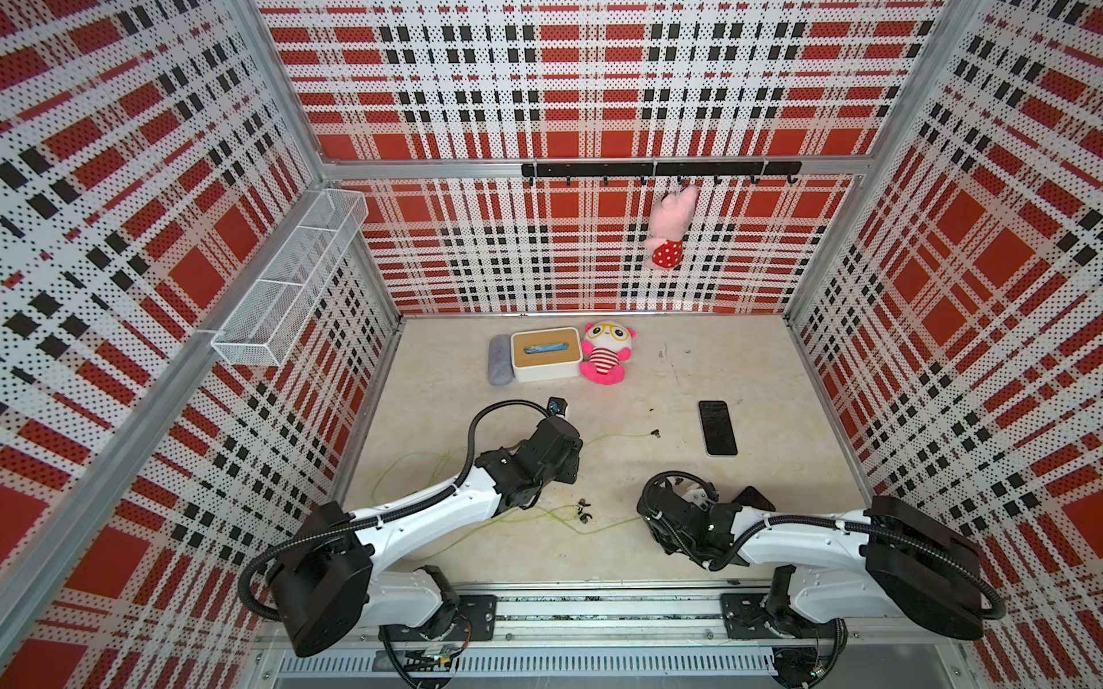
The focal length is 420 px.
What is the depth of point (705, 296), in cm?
124.9
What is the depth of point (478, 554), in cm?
82.9
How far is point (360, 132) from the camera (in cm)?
87.0
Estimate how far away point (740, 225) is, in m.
1.065
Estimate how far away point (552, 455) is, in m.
0.626
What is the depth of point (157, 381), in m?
0.567
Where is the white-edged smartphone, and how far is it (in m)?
(710, 411), 0.994 m
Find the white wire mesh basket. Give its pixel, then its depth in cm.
(262, 333), 69.3 cm
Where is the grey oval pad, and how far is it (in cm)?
(501, 372), 107.0 cm
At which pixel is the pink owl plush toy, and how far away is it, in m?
(608, 344), 1.081 m
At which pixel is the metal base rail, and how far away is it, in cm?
(497, 632), 73.7 cm
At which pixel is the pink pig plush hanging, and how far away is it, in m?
(671, 214), 0.927 m
